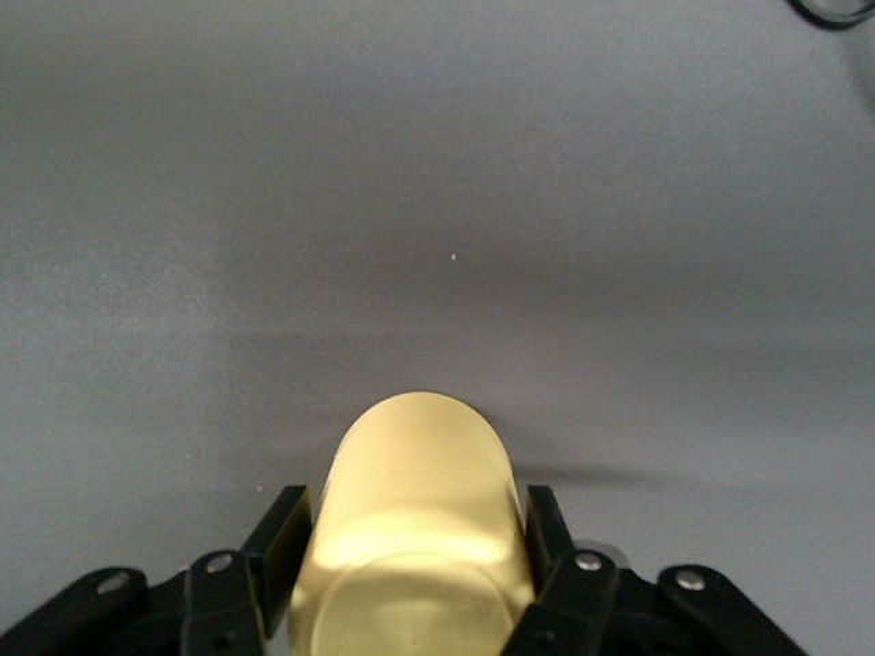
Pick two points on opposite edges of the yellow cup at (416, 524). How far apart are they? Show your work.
Physical span ≈ 5.1 cm
Edges: (315, 524), (520, 524)
Apparent span = 520 - 315 = 205 px
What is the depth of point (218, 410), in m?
0.20
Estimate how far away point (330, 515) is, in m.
0.13
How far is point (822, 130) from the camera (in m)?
0.20
